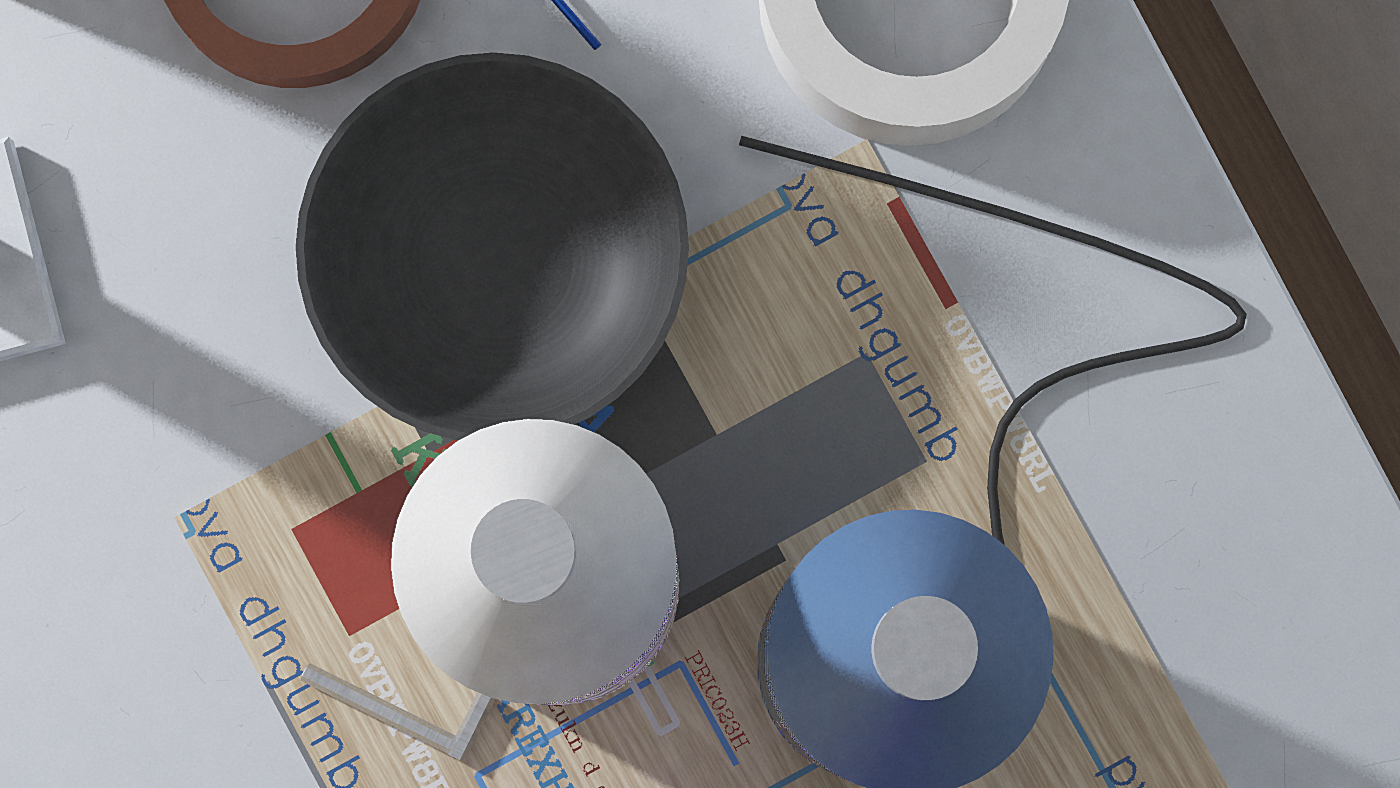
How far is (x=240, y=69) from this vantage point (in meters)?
1.428

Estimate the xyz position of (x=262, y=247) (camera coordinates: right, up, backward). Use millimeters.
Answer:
(-162, 54, -1447)

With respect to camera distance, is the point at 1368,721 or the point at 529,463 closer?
the point at 529,463

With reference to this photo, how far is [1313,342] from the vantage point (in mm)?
1446

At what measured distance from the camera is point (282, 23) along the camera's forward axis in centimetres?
145.4

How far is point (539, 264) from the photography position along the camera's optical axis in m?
1.442

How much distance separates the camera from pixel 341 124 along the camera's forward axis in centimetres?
140.3

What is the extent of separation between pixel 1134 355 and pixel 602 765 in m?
0.247

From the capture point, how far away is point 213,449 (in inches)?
56.74

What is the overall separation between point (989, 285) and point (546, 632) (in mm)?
340

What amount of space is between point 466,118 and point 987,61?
193 millimetres

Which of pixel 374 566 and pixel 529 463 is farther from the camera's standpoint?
pixel 374 566

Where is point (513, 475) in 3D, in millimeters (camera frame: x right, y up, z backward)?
(-56, -24, -1170)

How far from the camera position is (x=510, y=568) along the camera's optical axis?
1126mm

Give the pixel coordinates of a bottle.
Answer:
[906,652]

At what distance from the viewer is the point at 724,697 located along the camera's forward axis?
1433 millimetres

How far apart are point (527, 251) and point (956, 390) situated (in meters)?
0.167
